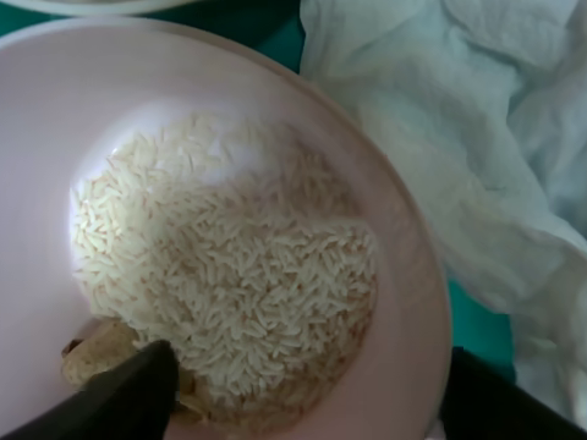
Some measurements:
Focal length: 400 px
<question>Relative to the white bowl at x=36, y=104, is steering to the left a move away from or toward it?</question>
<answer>toward</answer>
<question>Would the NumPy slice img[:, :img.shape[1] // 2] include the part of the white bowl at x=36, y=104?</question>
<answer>yes</answer>
